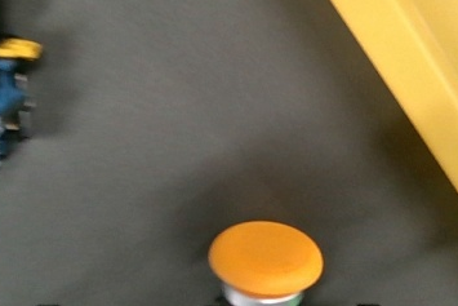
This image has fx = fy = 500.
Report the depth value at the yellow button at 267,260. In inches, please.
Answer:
Around 6.6 in
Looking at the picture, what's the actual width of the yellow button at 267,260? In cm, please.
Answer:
Around 3.8 cm
